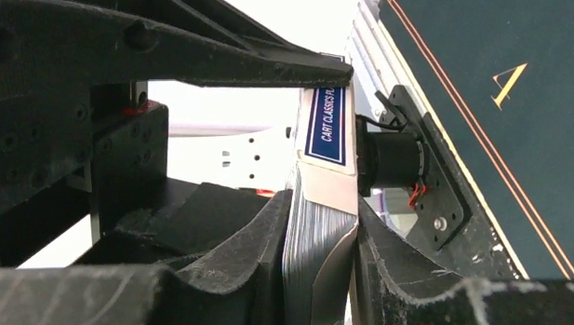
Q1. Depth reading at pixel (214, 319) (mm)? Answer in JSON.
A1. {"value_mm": 47}

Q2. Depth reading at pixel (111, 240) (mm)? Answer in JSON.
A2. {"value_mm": 171}

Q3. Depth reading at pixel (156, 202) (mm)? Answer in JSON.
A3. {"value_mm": 192}

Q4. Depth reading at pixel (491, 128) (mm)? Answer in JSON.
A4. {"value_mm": 339}

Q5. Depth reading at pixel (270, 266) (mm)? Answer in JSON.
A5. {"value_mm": 82}

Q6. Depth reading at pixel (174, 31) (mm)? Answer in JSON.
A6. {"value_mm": 113}

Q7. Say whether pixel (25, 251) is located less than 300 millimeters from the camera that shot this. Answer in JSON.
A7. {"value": true}

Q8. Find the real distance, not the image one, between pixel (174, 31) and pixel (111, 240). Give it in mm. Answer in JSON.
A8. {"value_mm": 97}

